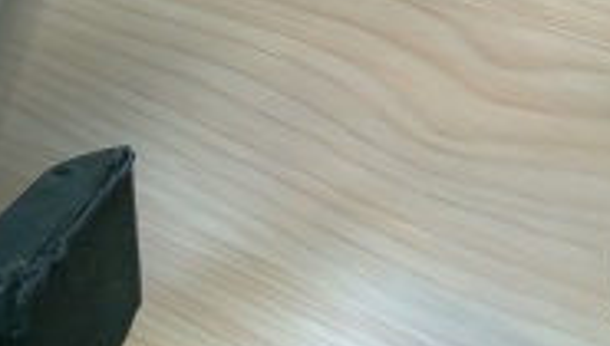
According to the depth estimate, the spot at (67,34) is 22 centimeters from the camera.
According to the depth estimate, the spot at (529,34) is 18 centimeters from the camera.
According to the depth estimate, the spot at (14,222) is 8 centimeters from the camera.
